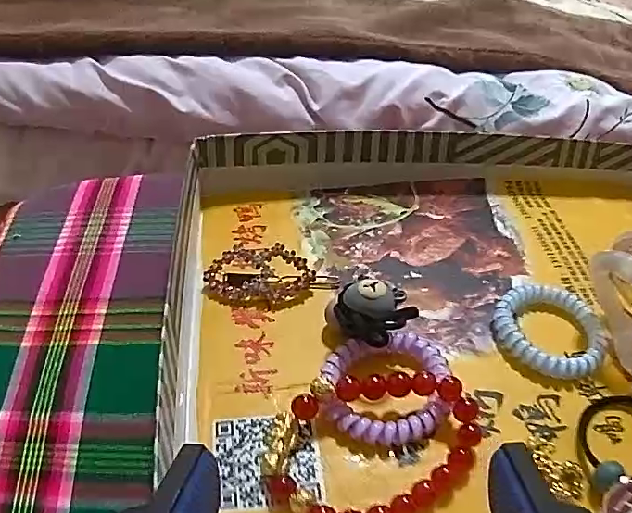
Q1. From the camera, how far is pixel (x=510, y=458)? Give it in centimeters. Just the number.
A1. 10.0

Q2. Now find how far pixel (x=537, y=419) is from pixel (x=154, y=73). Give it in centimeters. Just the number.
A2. 50.8

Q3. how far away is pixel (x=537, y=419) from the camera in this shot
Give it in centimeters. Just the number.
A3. 20.9

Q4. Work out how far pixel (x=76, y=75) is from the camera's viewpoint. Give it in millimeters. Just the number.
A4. 548

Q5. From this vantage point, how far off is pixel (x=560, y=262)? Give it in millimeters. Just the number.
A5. 282

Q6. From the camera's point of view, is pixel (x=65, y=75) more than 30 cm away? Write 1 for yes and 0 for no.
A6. 1

